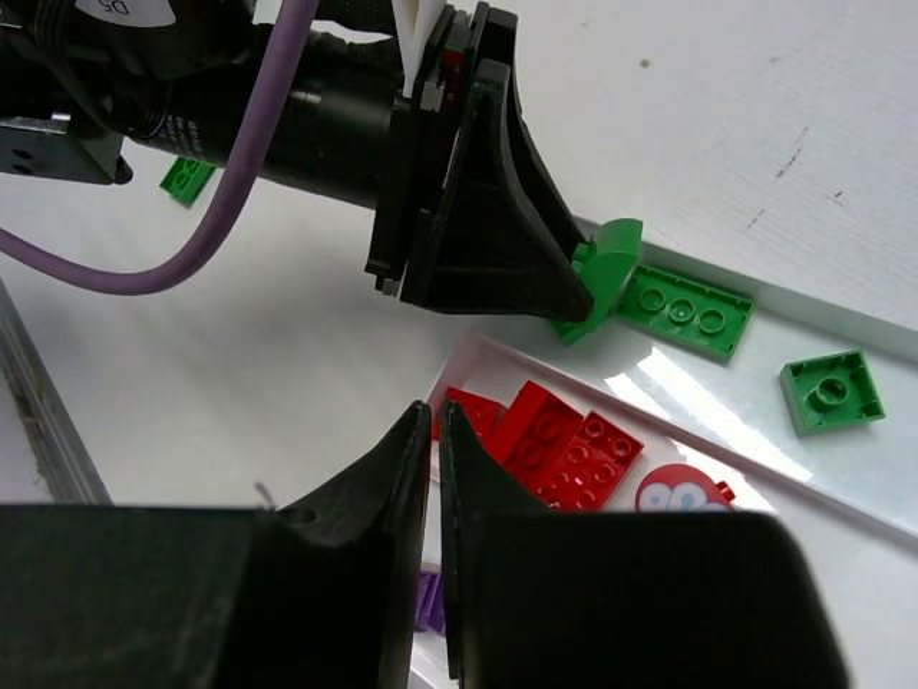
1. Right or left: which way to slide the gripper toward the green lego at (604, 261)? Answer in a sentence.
The green lego at (604, 261) is positioned to the gripper's right.
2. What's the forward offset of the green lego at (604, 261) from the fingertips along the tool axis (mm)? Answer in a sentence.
Ignoring sideways offset, the green lego at (604, 261) is ahead of the fingertips along the approach axis by 108 millimeters.
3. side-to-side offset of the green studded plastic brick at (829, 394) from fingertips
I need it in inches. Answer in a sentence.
The TCP must translate sideways to align with the green studded plastic brick at (829, 394), by 7.0 inches to the right.
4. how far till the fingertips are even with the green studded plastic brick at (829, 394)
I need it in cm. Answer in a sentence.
The green studded plastic brick at (829, 394) lies ahead of the gripper tips, along the gripper axis, by 6.7 centimeters.
